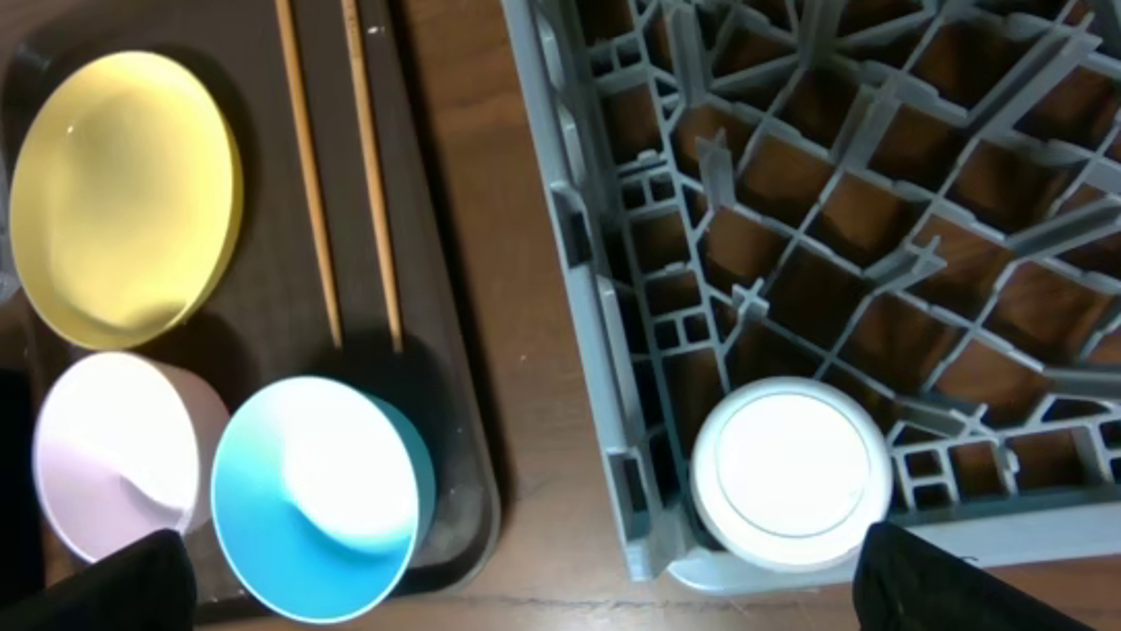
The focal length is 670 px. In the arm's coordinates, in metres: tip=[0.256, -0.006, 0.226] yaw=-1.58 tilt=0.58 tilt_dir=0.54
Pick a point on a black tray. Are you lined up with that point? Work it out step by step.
Black tray: pixel (193, 15)
Where the gripper would land: (655, 460)
Offset right in the image ≈ -0.290 m
Offset up in the image ≈ 0.257 m
Image right, in the arm's axes = (cos(yaw), sin(yaw)) = (cos(-1.58), sin(-1.58)) = (-0.009, -1.000)
Image up, in the arm's axes = (-sin(yaw), cos(yaw)) = (1.000, -0.009)
Move = offset right * image right + offset up * image up = -0.290 * (-0.009, -1.000) + 0.257 * (1.000, -0.009) = (0.260, 0.288) m
Goal = tip + move = (0.256, -0.006) + (0.260, 0.288) = (0.516, 0.282) m
Length of the move = sqrt(0.260^2 + 0.288^2) = 0.388 m
Lined up (within 0.02 m)? 0.388 >= 0.02, so no
